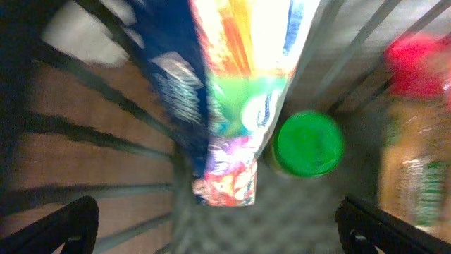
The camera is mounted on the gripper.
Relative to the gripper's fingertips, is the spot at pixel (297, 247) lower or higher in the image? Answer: lower
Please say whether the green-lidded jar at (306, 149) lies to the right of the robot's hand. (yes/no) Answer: yes
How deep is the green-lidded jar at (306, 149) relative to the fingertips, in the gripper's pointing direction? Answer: approximately 12.7 cm
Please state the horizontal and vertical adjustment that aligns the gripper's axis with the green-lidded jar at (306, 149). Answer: right by 8.1 cm / down by 4.9 cm
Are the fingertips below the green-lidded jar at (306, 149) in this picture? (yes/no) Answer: yes
